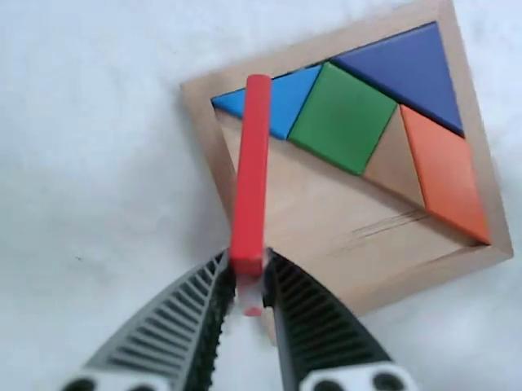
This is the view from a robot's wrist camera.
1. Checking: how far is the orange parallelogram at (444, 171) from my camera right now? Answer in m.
Estimated at 0.149 meters.
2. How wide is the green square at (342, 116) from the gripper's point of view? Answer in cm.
I'd put it at 3.3 centimeters.
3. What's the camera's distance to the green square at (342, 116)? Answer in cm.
I'd say 14.3 centimeters.
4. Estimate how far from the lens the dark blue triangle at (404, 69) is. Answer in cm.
14.0 centimeters or so.
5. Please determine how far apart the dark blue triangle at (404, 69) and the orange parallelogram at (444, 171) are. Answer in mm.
Around 44 millimeters.
